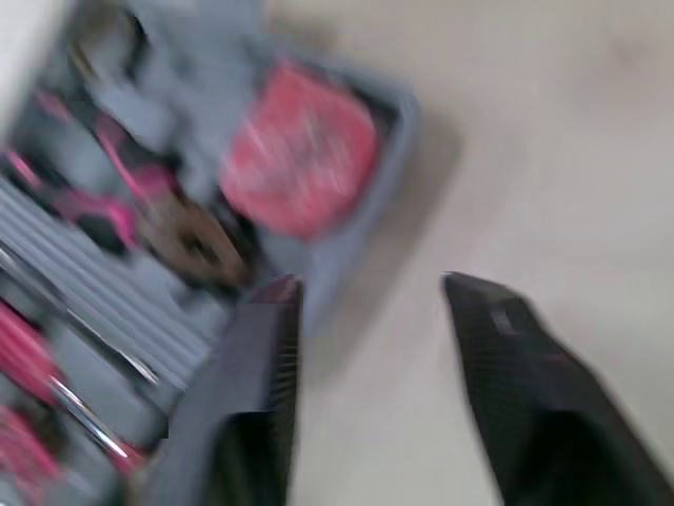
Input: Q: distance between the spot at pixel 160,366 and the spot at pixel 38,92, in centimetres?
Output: Best guess: 15.7 cm.
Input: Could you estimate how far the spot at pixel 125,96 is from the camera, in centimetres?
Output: 18.9 cm from the camera.
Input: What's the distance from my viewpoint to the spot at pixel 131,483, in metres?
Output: Maybe 0.160 m.
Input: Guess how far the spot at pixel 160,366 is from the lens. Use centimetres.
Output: About 16.0 cm.
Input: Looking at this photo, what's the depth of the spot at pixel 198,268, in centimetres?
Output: Its depth is about 15.9 cm.
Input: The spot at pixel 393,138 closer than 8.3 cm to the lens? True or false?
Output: false
